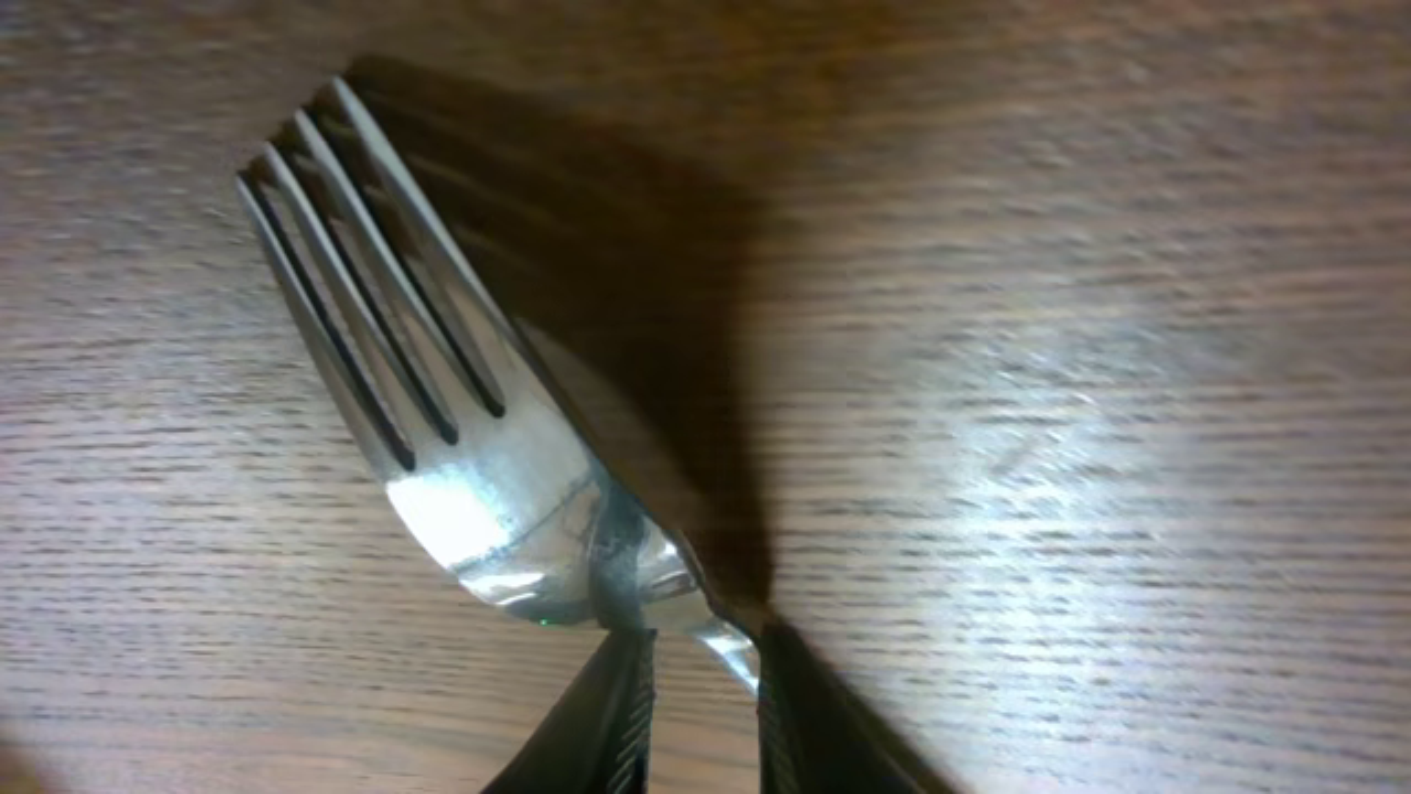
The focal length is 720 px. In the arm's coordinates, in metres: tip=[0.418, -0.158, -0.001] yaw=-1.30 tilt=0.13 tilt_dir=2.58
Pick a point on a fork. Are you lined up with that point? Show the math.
Fork: pixel (521, 510)
Going straight down, the gripper lands at: (702, 620)
Error right in the image ≈ -0.022 m
Error up in the image ≈ 0.022 m
Image right, in the arm's axes = (cos(yaw), sin(yaw)) = (cos(-1.30), sin(-1.30)) = (0.267, -0.964)
Image up, in the arm's axes = (-sin(yaw), cos(yaw)) = (0.964, 0.267)
Move = error right × image right + error up × image up = -0.022 × (0.267, -0.964) + 0.022 × (0.964, 0.267) = (0.015, 0.027) m
Target = tip + move = (0.418, -0.158) + (0.015, 0.027) = (0.433, -0.131) m
Length of the move = √(0.015² + 0.027²) = 0.031 m
Lined up (within 0.02 m)? 0.031 ≥ 0.02, so no
